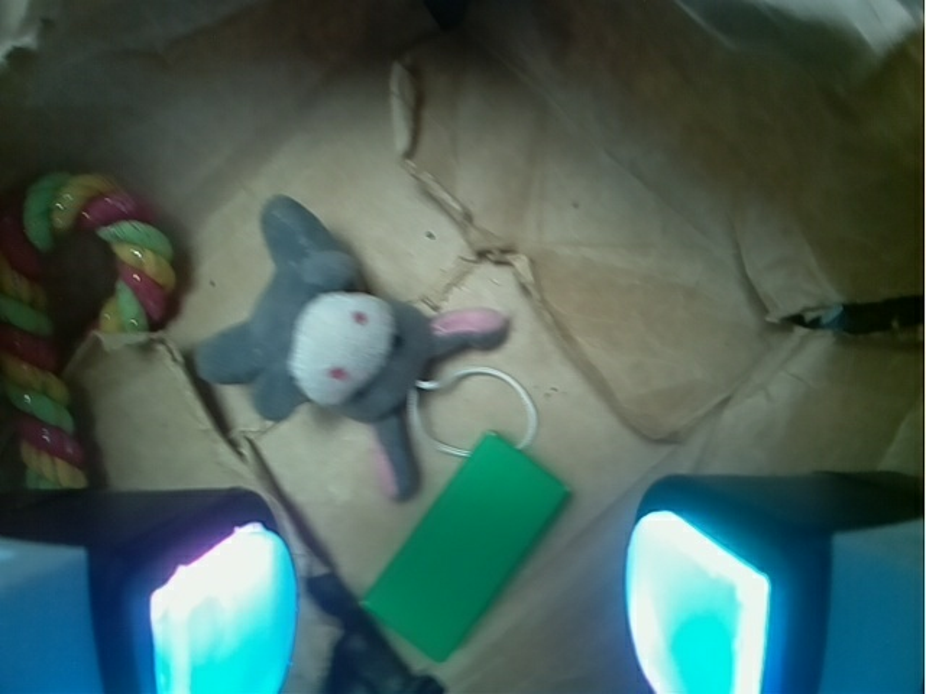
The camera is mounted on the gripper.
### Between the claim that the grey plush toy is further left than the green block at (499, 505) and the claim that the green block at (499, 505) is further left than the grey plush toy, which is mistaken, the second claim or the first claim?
the second claim

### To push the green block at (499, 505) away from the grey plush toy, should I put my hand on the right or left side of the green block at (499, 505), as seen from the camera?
left

